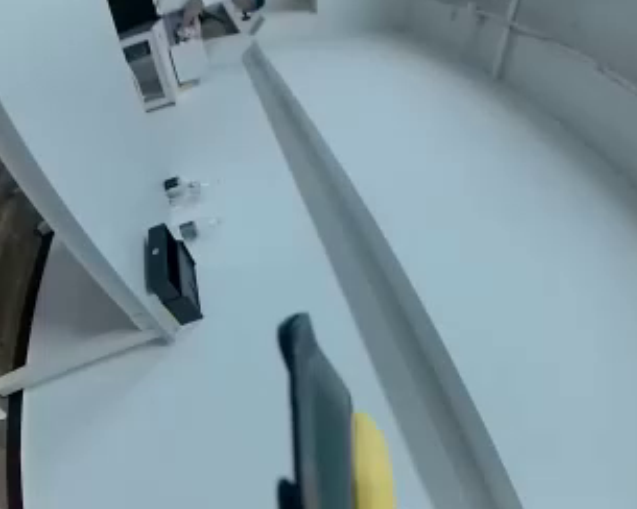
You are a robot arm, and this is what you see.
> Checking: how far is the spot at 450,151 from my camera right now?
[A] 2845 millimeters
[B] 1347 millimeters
B
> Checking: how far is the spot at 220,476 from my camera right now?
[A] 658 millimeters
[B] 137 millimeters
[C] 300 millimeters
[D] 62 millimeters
A
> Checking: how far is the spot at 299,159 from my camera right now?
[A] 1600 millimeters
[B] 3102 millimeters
A
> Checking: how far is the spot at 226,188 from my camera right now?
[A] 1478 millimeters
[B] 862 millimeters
A
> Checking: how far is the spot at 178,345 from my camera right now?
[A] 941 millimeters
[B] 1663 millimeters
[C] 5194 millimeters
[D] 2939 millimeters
A
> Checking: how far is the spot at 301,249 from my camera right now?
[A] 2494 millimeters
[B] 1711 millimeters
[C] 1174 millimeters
C
